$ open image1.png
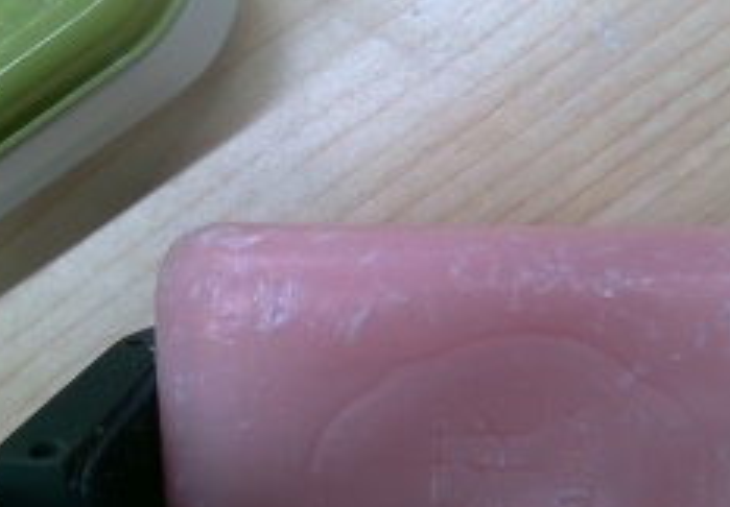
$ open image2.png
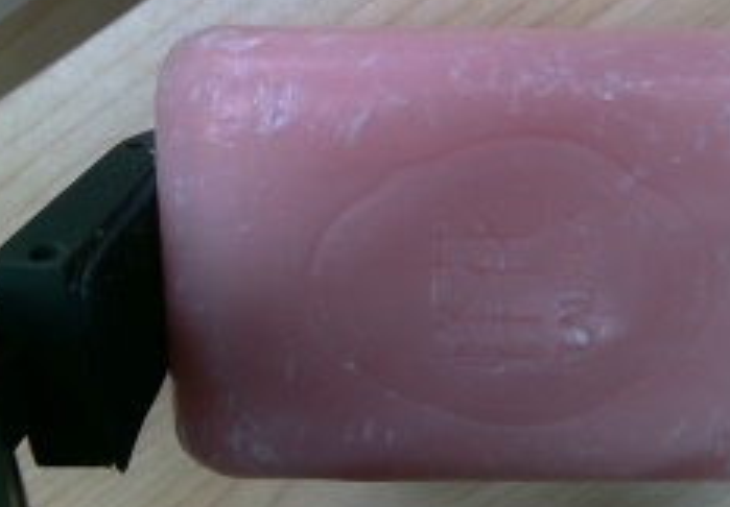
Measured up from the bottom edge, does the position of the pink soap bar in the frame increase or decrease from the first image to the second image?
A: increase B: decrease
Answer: A
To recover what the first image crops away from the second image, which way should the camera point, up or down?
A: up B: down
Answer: B
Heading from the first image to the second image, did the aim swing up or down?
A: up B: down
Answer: B
